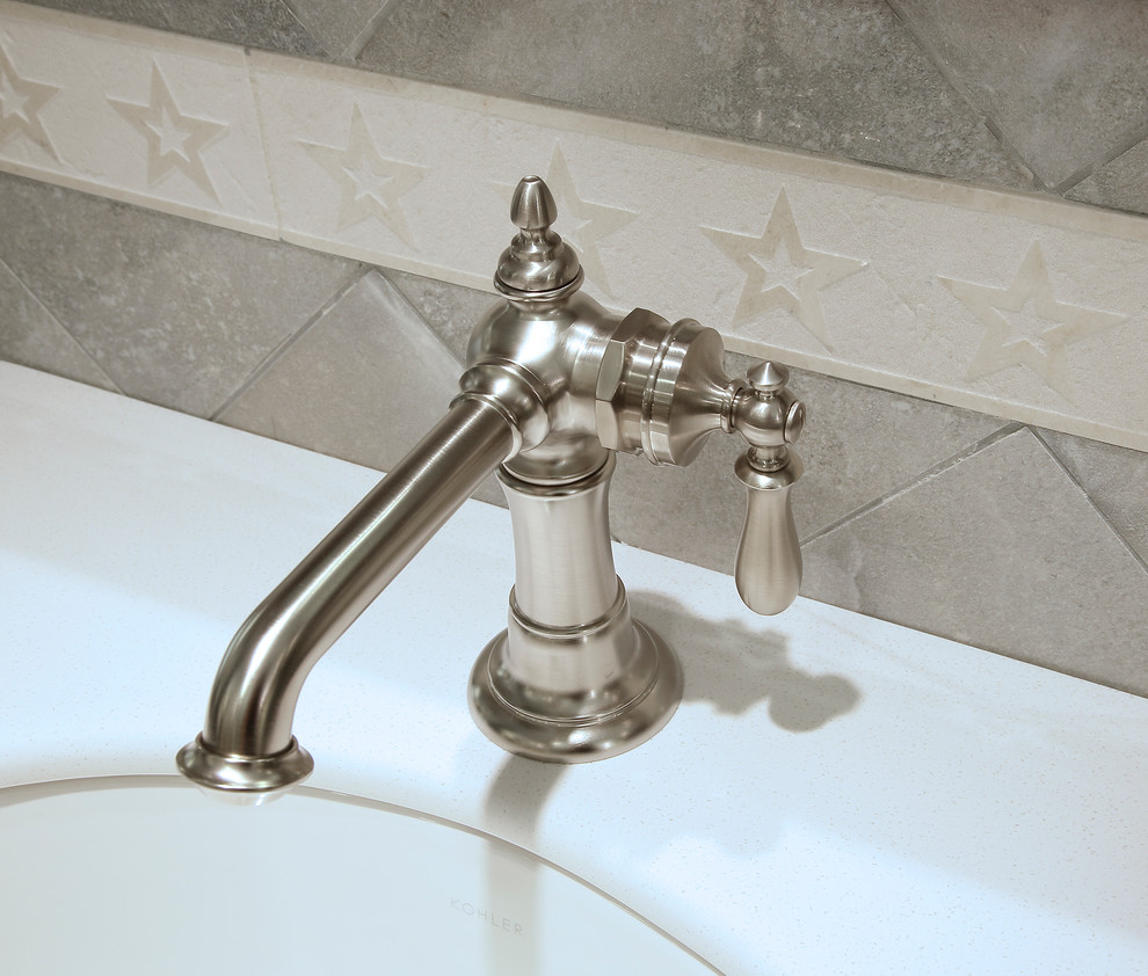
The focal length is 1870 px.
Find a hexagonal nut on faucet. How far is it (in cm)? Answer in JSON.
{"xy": [625, 379], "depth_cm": 49.0}
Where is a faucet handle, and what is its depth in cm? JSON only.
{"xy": [769, 489], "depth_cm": 50.0}
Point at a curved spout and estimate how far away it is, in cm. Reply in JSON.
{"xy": [333, 604], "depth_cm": 43.9}
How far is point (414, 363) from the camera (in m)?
0.651
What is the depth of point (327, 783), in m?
0.571
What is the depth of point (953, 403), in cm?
55.5
